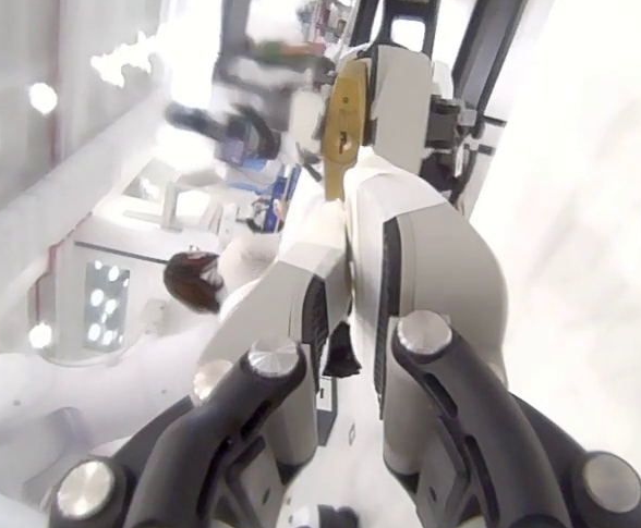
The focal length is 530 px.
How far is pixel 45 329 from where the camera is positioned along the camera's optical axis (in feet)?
18.541

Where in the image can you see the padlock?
(342, 123)

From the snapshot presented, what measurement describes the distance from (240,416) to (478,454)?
3.5 cm

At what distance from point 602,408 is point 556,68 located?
357mm

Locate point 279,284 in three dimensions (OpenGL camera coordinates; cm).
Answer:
(-0.8, -0.4, -10.3)

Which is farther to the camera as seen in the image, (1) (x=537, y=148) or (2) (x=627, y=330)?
(1) (x=537, y=148)

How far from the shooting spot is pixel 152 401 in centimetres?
54.0

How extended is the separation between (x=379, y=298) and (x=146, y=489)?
53 millimetres

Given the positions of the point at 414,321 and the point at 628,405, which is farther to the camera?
the point at 628,405

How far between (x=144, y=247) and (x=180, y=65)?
2038 mm

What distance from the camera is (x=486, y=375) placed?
83 mm

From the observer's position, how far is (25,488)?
50.9 cm

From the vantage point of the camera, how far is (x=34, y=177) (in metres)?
5.200

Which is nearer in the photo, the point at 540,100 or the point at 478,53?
the point at 540,100

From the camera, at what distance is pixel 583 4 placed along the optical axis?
488 millimetres

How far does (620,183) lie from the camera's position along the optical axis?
38.8 cm

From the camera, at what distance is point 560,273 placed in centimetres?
45.0

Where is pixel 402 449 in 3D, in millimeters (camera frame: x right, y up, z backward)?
(15, -33, -96)
